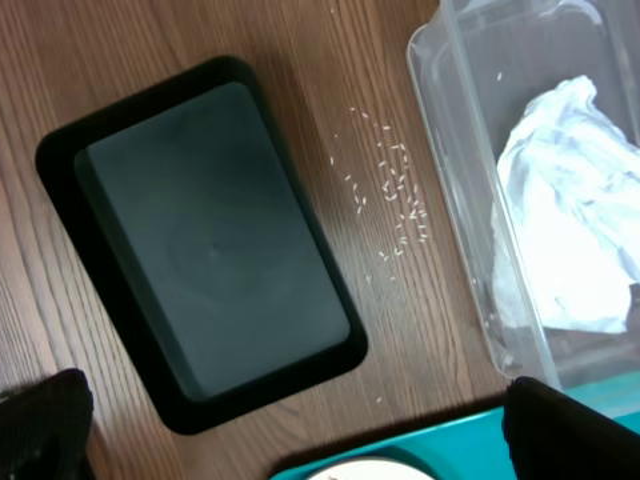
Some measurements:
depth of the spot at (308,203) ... 380 millimetres
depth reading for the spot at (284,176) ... 375 millimetres
